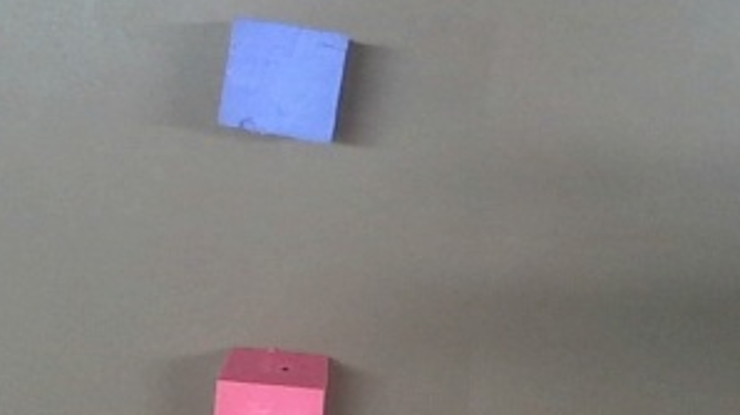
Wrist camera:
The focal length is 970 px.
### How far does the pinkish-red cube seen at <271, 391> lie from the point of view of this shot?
20.9in

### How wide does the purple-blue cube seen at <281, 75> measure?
2.4in

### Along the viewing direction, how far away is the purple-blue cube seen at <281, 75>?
20.1in

